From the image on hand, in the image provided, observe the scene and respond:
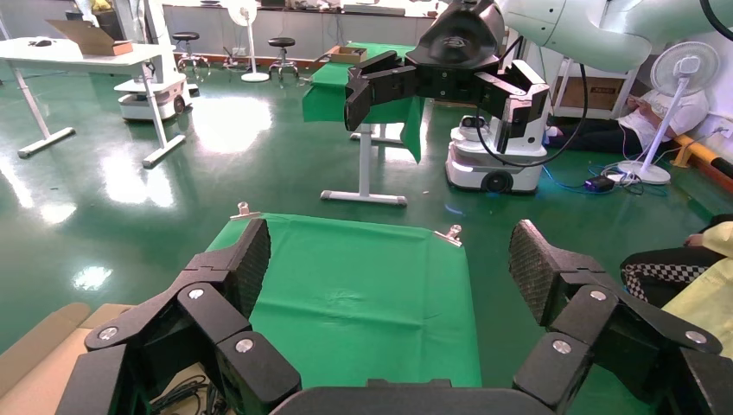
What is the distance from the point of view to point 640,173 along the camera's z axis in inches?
102.31

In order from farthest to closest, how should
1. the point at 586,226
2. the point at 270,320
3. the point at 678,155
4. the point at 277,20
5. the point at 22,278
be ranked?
1. the point at 277,20
2. the point at 678,155
3. the point at 586,226
4. the point at 22,278
5. the point at 270,320

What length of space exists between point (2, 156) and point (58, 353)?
294.1 cm

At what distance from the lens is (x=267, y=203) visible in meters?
2.293

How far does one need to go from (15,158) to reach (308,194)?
2.103m

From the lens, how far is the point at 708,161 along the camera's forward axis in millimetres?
2588

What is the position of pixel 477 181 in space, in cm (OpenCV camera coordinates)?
(70.4, -19.3, 240.4)

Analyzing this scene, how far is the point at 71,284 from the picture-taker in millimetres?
1677

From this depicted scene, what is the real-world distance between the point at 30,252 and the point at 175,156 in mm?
1125

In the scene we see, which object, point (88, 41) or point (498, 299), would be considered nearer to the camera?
point (498, 299)

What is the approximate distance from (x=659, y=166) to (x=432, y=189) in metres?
1.816

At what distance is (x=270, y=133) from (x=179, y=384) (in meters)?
2.792

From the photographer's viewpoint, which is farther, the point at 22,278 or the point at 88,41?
the point at 88,41

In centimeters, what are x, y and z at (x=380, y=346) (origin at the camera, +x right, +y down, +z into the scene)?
(2.3, 23.2, 64.8)

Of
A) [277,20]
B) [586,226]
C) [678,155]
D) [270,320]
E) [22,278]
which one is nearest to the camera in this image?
[270,320]

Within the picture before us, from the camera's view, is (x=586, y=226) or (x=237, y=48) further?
(x=237, y=48)

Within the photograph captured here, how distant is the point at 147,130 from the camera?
310.6 centimetres

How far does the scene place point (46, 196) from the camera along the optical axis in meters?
2.239

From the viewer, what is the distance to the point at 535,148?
2.286m

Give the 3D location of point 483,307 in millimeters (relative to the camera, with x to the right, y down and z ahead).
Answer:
(512, 420, 1655)

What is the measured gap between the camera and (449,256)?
0.850 metres

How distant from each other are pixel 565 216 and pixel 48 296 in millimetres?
2676

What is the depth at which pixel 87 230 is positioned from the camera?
2005 mm
